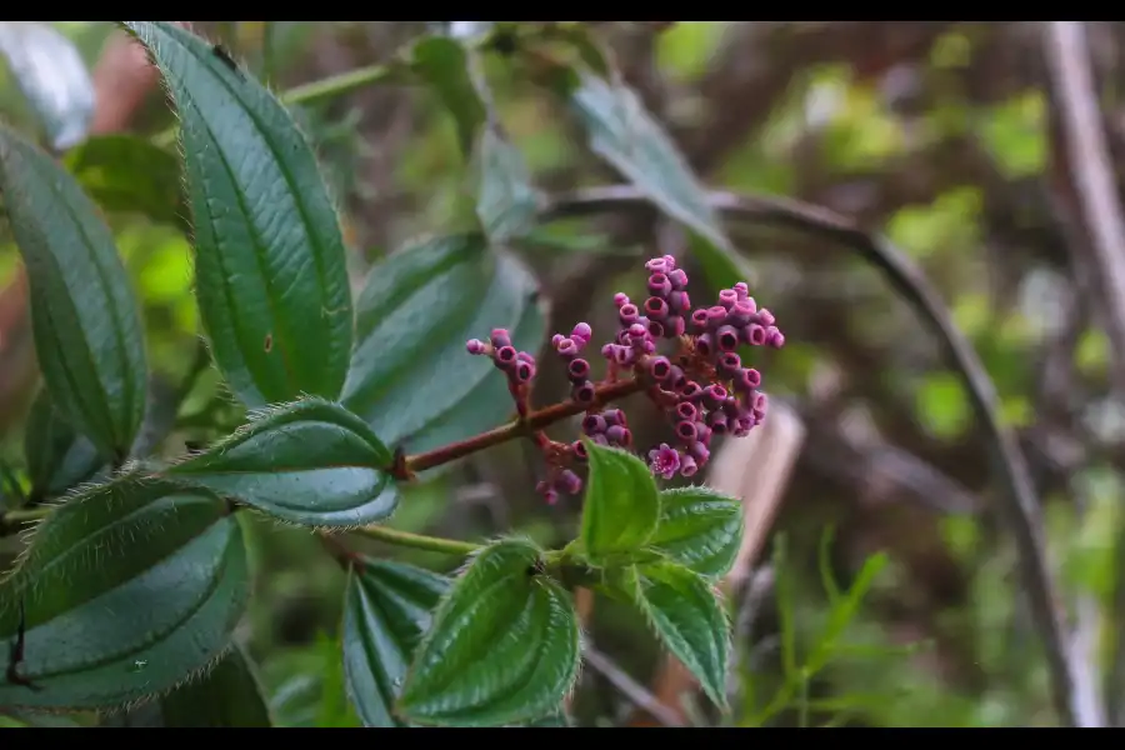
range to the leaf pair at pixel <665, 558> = 26 centimeters
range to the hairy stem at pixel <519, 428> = 27 centimeters
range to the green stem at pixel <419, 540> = 28 centimeters
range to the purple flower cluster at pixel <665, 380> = 26 centimeters
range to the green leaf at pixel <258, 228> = 28 centimeters
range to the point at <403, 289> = 34 centimeters
